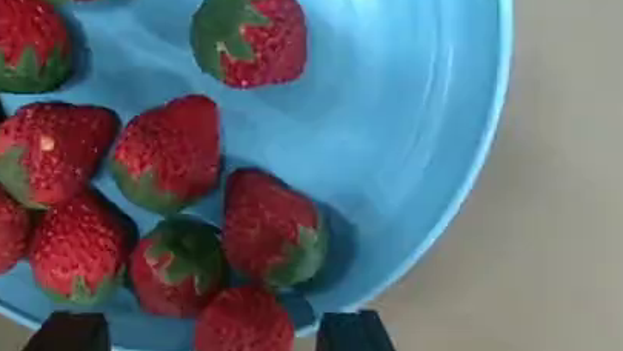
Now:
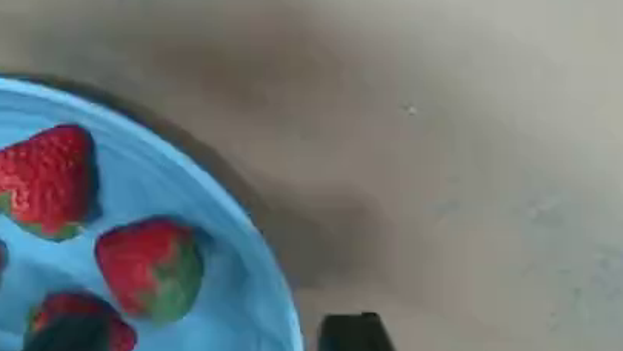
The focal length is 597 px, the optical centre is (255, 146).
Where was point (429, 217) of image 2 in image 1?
out of view
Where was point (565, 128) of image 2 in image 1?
out of view
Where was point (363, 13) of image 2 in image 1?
out of view
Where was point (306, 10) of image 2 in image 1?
out of view
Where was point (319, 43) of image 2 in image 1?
out of view
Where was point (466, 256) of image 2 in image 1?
out of view
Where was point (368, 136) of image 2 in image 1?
out of view
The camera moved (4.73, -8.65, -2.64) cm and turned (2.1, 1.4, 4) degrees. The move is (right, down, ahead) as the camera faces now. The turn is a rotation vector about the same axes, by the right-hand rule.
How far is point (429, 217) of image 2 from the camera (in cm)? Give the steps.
Same point in image 1: out of view, so can't triangulate
Depth ~ 20.1 cm
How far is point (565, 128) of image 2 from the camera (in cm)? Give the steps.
Same point in image 1: out of view, so can't triangulate
Depth ~ 19.1 cm
